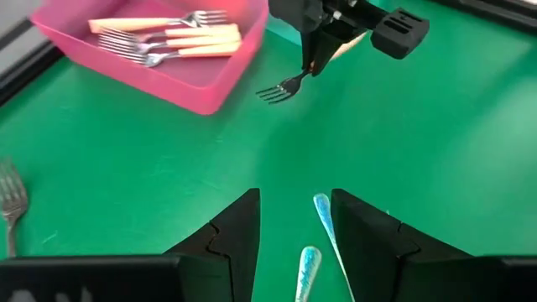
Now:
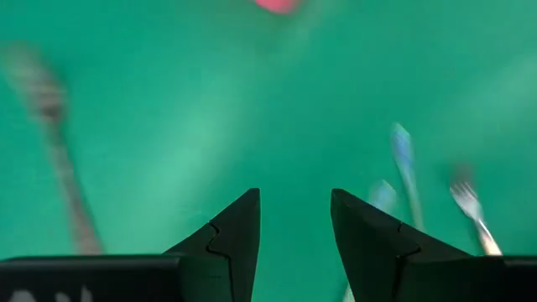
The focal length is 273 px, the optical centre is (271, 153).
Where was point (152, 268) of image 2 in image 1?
on the gripper
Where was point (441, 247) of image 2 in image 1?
on the gripper
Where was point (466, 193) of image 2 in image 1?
hidden
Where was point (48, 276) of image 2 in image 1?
on the gripper
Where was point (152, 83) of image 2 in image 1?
[103, 177]
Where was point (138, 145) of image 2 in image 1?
[85, 229]
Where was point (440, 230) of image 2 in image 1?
hidden
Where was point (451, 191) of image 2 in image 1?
hidden
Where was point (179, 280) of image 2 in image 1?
on the gripper
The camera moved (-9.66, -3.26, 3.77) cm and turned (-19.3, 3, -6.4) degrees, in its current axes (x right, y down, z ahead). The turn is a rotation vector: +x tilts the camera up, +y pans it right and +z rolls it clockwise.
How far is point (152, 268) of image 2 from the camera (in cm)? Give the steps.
In image 1: it moves with the camera, so can't triangulate
Depth ≈ 3.5 cm
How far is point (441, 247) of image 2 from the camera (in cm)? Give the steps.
In image 1: it moves with the camera, so can't triangulate
Depth ≈ 6.1 cm
